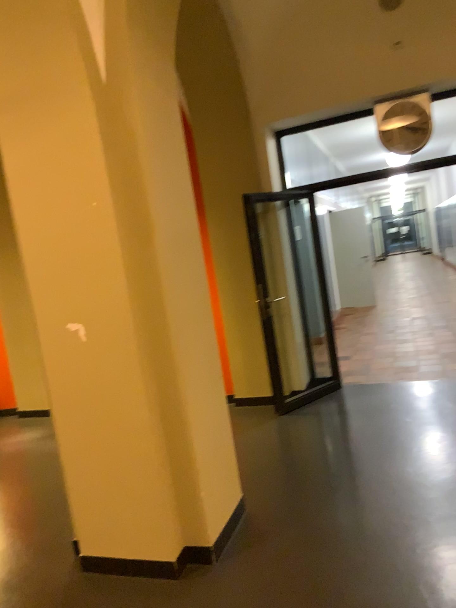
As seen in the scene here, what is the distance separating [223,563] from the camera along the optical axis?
2492mm

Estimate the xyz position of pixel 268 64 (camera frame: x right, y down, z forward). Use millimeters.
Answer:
(377, -2119, 4602)

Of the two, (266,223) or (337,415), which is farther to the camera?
(266,223)

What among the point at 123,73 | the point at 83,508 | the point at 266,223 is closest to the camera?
the point at 123,73

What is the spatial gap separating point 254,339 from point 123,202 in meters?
2.77

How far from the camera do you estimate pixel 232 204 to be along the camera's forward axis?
15.8ft

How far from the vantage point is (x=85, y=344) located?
2441 millimetres

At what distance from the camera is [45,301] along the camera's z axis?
2.50 meters

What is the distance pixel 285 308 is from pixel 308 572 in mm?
2736

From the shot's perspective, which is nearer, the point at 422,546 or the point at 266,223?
the point at 422,546

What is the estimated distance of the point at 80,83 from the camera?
7.34ft

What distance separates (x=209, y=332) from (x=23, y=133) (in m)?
1.36

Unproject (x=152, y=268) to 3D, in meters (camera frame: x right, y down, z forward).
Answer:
(-0.36, -0.14, 2.41)

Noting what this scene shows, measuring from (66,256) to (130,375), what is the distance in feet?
2.11

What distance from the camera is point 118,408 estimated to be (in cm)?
242

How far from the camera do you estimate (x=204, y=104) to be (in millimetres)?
4734

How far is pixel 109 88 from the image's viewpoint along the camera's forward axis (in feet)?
7.65

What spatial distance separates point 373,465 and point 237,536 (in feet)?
3.53

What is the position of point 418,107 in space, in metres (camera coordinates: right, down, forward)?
(1.65, -1.64, 4.37)

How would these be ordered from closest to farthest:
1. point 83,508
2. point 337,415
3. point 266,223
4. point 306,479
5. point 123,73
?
point 123,73
point 83,508
point 306,479
point 337,415
point 266,223

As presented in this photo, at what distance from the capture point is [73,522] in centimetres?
262

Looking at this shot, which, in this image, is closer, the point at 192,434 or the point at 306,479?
the point at 192,434

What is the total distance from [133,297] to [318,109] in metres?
3.05
